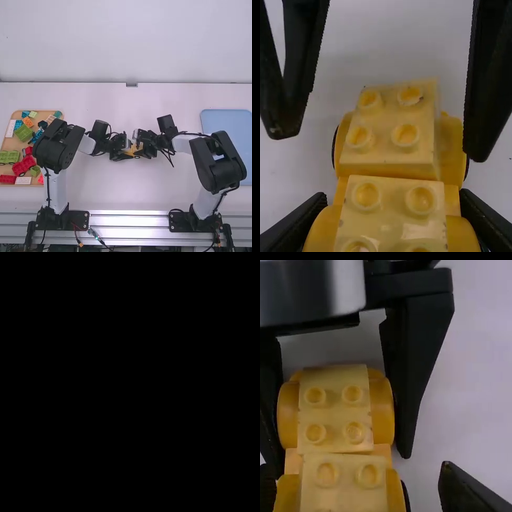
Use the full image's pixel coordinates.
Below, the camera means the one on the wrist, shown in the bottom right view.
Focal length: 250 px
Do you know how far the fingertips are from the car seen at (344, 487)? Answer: 0.6 cm away.
